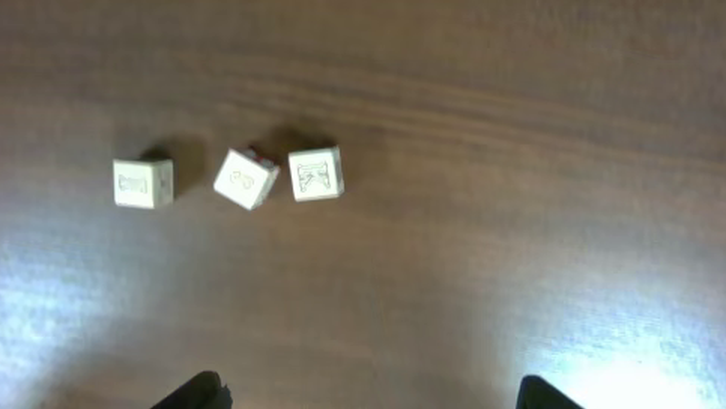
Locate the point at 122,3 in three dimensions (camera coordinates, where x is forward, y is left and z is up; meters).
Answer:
(0.348, 0.170, 0.142)

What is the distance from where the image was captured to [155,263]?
383 millimetres

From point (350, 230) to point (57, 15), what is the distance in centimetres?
26.2

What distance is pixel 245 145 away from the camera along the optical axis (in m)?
0.357

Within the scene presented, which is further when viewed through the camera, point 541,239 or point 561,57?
point 541,239

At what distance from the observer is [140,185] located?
0.339 meters

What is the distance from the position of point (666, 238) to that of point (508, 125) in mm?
136

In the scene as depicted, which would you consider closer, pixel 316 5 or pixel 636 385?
pixel 316 5

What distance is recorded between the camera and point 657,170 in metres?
0.327

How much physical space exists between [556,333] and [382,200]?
0.533ft

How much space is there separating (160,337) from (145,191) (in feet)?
0.430

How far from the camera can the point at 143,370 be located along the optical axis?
40.3 cm

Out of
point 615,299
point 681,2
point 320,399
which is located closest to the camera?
point 681,2

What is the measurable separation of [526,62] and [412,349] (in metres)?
0.222

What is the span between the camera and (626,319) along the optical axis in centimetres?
34.8

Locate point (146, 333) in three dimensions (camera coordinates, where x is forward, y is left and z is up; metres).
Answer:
(0.396, 0.177, -0.105)

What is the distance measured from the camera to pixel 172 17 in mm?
346

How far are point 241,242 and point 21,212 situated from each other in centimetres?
18.2

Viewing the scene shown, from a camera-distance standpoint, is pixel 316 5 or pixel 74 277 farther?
pixel 74 277

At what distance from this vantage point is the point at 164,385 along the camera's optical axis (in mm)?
404

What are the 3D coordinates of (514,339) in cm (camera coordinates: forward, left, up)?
(36.1, -11.4, -10.1)

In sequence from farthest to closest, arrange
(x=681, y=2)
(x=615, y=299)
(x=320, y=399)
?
(x=320, y=399)
(x=615, y=299)
(x=681, y=2)

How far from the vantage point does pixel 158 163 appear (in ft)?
1.138
